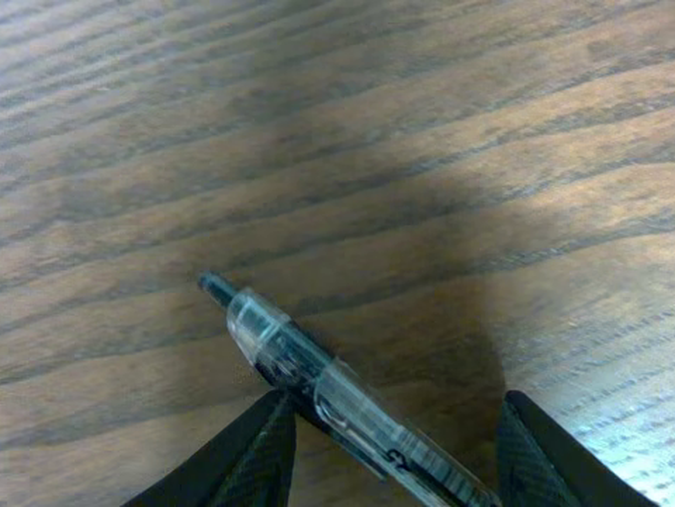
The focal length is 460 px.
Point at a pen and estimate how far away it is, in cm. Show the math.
Pixel: (338, 406)
Edge pixels: (318, 428), (359, 380)
Size in pixels = √((359 − 318)² + (428 − 380)²) = 63 px
Actual size ≈ 1.2 cm
Depth = focal length × actual size ÷ size in pixels = 460 × 1.2 ÷ 63 = 8.8 cm
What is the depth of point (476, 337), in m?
0.099
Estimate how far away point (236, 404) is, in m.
0.102
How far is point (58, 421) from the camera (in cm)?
10.4
